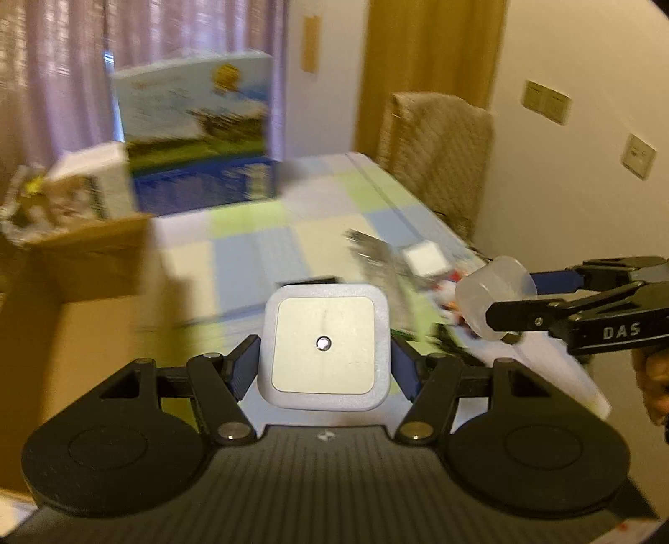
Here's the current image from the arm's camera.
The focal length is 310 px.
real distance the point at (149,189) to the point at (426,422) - 593 millimetres
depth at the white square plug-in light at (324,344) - 133 millimetres
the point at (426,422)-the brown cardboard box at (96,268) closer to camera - the point at (426,422)
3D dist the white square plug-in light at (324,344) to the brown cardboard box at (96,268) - 386 millimetres
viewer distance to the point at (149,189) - 505 millimetres
